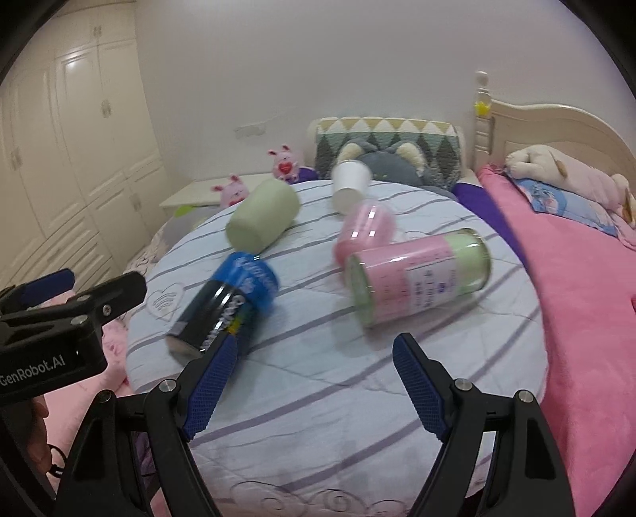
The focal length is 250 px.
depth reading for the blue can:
18.4 centimetres
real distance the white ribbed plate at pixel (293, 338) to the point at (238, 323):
white ribbed plate not visible
